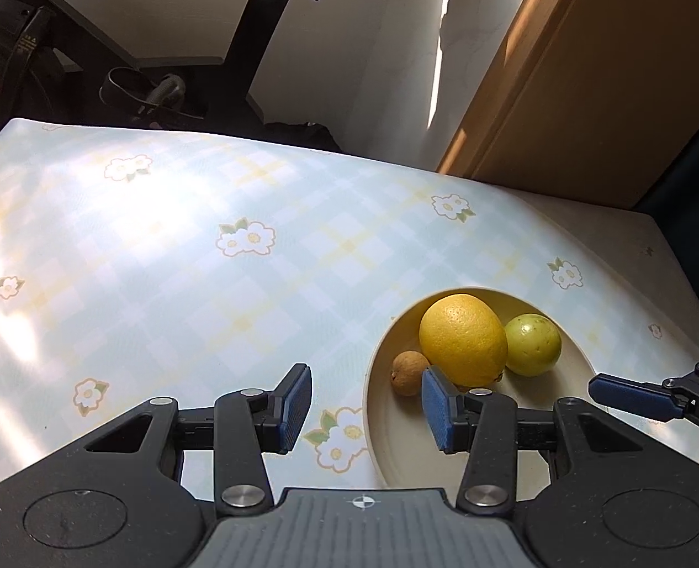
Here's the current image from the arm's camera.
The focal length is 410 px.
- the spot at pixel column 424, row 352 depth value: 10.3 in
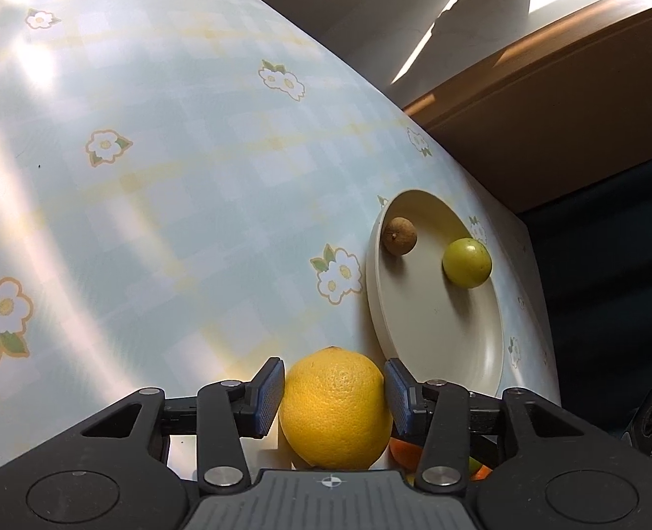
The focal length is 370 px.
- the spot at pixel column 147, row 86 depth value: 7.2 in
